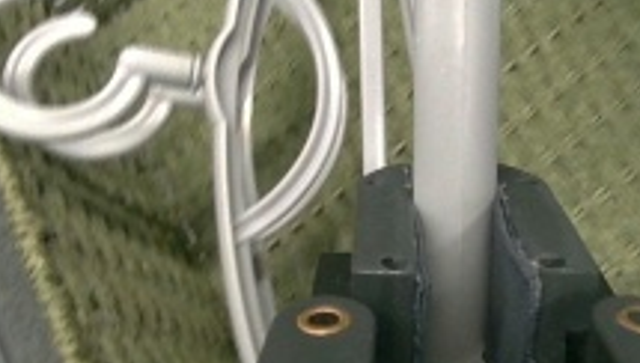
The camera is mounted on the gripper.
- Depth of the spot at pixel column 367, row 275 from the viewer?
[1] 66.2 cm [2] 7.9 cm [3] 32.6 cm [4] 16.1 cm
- 2
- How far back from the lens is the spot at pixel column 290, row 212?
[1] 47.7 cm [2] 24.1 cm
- 2
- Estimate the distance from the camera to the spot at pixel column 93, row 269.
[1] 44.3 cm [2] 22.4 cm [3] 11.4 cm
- 2
